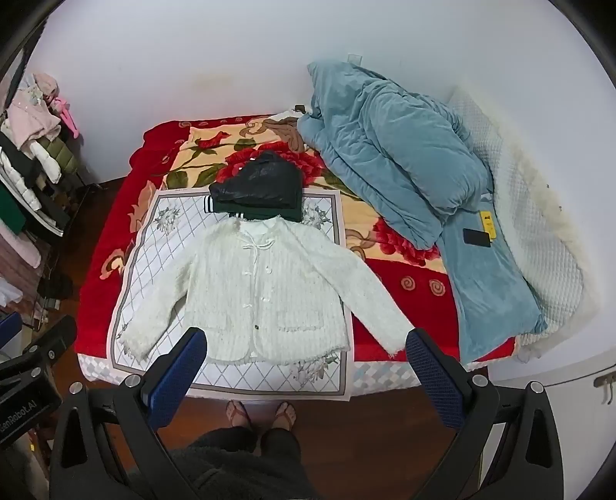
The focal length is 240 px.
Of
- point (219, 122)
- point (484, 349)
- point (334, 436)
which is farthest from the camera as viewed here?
point (219, 122)

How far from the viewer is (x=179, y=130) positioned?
1.120m

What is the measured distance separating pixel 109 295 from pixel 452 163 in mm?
1291

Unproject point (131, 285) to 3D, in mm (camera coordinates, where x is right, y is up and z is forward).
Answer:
(-630, -94, 721)

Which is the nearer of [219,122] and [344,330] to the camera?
[344,330]

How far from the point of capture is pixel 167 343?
598 mm

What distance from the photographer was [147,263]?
0.766m

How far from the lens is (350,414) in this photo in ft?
2.903

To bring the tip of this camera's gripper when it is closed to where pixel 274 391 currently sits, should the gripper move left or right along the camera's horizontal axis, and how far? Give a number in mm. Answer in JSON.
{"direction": "left", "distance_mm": 70}

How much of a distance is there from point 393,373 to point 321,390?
0.719ft

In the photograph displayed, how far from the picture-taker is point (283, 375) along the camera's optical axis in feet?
1.910

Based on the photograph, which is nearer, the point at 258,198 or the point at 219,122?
the point at 258,198

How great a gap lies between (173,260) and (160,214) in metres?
0.268

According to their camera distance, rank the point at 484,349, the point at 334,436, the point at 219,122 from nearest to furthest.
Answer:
the point at 484,349, the point at 334,436, the point at 219,122

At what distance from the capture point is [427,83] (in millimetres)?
907

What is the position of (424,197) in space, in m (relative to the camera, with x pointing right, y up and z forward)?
(0.430, 0.217, 0.714)

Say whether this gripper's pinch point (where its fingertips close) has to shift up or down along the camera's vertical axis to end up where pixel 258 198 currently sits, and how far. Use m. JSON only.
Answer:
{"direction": "up", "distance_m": 0.254}

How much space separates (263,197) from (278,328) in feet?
1.458

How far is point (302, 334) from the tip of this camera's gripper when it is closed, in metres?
0.517

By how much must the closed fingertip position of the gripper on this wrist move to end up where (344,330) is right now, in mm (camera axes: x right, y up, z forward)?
(124, -157, 507)

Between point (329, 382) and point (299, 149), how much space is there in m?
0.965

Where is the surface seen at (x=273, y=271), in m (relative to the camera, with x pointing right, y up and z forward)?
(-0.082, -0.032, 0.729)

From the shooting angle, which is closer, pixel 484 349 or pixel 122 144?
pixel 484 349

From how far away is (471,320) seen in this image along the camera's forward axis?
0.627m

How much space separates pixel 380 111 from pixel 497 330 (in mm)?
888

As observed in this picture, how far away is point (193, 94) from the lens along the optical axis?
1015mm

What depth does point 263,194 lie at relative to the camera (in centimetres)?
79.6
